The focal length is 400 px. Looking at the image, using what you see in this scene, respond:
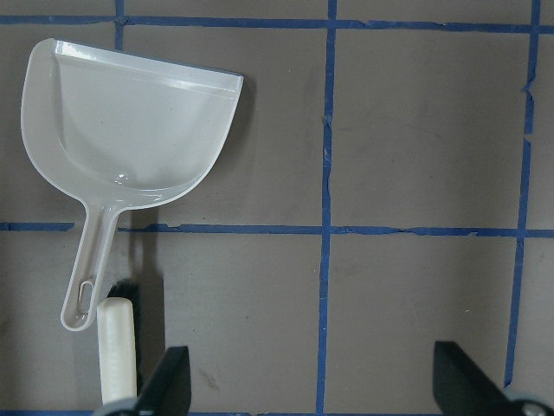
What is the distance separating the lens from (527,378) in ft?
1.664

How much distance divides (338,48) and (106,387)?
464mm

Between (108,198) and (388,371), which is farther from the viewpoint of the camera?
(388,371)

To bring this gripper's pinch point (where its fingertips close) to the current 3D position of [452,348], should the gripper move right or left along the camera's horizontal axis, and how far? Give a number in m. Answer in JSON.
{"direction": "right", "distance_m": 0.047}

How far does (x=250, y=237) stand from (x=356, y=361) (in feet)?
0.670

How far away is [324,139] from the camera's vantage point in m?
0.475

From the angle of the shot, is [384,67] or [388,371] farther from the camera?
[388,371]

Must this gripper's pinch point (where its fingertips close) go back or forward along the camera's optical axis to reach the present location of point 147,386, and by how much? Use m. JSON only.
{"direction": "back", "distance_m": 0.042}

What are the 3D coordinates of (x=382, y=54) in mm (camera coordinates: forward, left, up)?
(465, -119, 178)

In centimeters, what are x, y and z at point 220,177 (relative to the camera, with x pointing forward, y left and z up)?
(48.0, 7.0, 3.7)

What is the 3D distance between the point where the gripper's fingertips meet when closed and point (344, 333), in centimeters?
36.0

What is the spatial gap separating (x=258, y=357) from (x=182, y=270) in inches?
5.66

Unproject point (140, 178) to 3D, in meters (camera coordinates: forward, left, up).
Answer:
(0.480, 0.165, 0.036)

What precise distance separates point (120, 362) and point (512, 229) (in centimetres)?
48.2

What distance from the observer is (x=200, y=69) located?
46.1 cm

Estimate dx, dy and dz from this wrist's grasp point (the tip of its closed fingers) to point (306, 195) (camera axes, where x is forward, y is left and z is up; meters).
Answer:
(0.322, -0.022, 0.073)

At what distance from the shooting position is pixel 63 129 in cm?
47.4

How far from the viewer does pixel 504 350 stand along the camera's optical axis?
504 mm

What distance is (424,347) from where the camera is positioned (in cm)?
50.2

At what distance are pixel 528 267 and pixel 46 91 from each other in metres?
0.614

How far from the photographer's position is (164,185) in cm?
48.1

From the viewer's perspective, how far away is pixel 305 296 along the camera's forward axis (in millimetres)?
494

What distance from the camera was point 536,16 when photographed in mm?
462

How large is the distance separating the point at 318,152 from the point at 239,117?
10.3 centimetres
